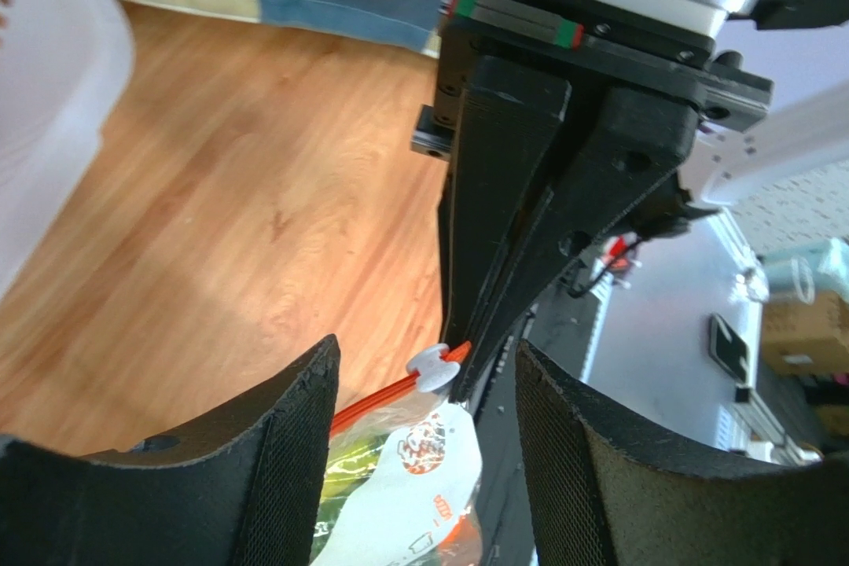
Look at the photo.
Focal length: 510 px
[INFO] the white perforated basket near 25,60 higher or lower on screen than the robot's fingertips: higher
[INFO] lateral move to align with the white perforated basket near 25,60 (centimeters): left by 19
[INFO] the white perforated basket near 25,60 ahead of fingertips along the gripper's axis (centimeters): 15
